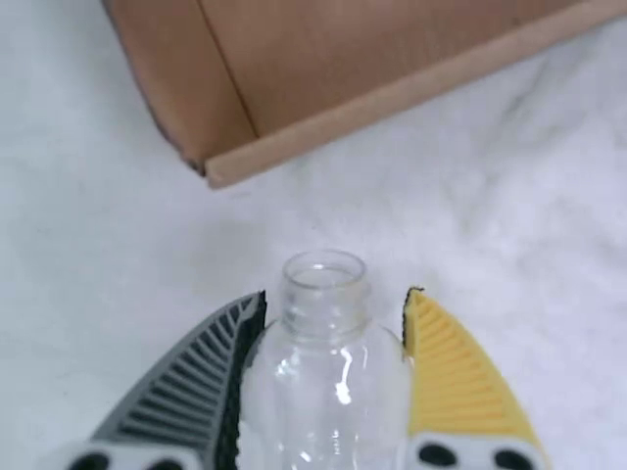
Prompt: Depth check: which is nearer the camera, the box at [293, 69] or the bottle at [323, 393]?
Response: The bottle

